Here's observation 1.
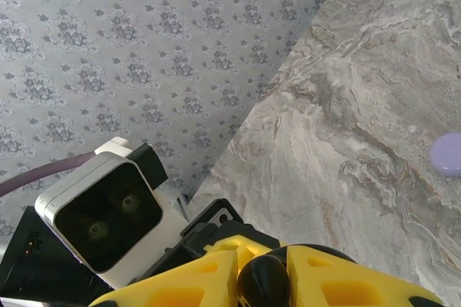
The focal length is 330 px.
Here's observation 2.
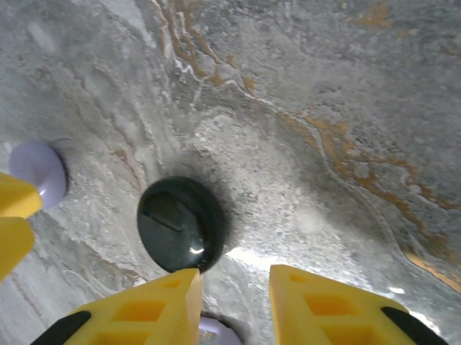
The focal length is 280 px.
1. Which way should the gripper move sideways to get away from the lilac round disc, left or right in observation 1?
left
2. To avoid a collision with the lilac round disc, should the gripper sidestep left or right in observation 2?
right
